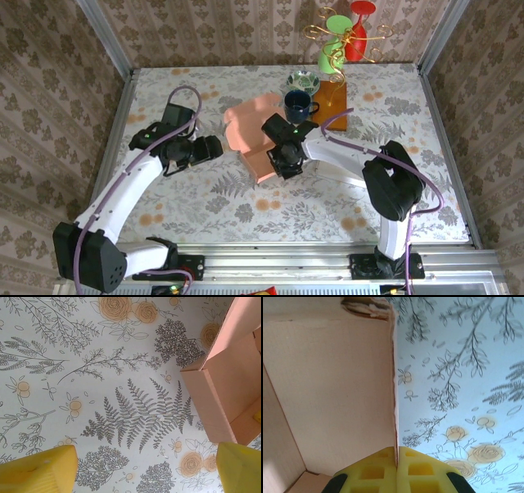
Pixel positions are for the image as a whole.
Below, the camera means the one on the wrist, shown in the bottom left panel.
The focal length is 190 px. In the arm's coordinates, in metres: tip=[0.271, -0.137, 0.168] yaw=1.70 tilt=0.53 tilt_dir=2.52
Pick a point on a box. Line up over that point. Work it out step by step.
Box: at (241, 396)
Going straight down, the gripper lands at: (98, 403)
Gap right in the picture ≈ 0.186 m
Gap up in the picture ≈ 0.000 m
Picture right, in the arm's axes = (cos(yaw), sin(yaw)) = (cos(1.70), sin(1.70)) = (-0.129, 0.992)
Picture up, in the arm's axes = (-sin(yaw), cos(yaw)) = (-0.992, -0.129)
Move = gap right · picture right + gap up · picture up = 0.186 · (-0.129, 0.992) + 0.000 · (-0.992, -0.129) = (-0.024, 0.185) m
Target = tip + move = (0.271, -0.137) + (-0.024, 0.185) = (0.247, 0.048) m
Length of the move = √((-0.024)² + 0.185²) = 0.187 m
Lined up to begin with (within 0.02 m)? 0.187 ≥ 0.02, so no
